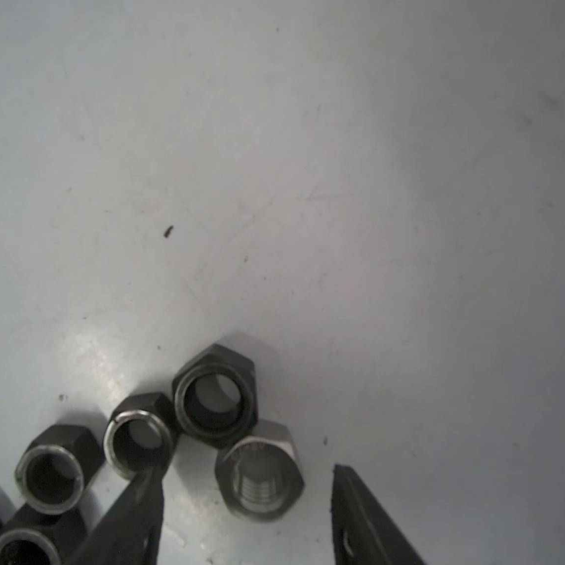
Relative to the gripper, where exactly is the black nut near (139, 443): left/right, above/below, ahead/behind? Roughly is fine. 35mm to the left / 4mm up / 10mm forward
